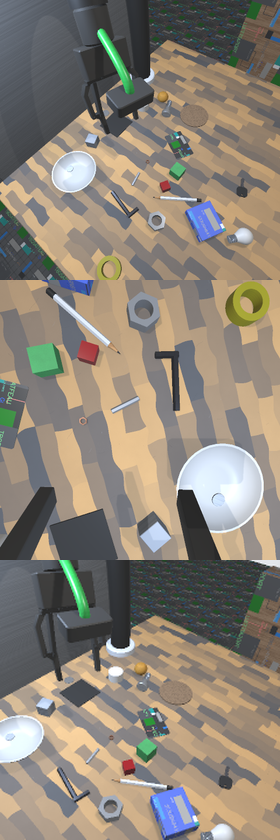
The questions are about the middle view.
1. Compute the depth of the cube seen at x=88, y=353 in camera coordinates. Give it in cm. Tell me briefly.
About 25.8 cm from the camera.
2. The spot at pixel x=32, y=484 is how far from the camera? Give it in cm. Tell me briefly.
27.6 cm.
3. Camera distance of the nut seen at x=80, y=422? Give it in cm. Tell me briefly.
Approximately 27.6 cm.
